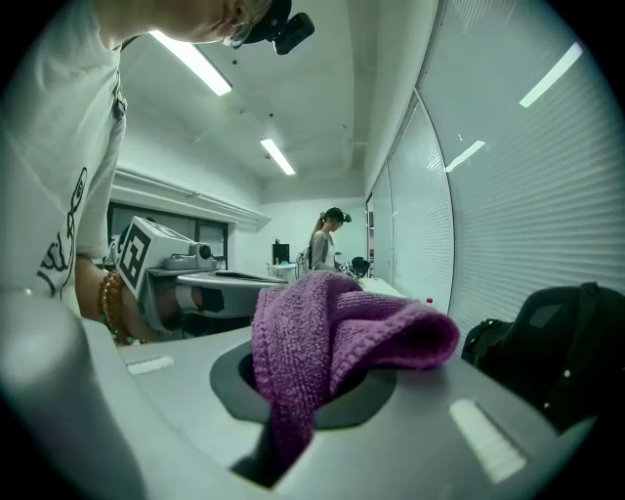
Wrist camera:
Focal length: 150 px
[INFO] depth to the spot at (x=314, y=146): 305.5 centimeters
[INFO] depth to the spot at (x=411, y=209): 122.5 centimeters
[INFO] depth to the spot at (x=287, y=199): 432.3 centimeters
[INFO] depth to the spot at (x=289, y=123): 230.3 centimeters
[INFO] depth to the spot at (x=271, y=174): 410.5 centimeters
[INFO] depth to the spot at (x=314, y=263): 142.1 centimeters
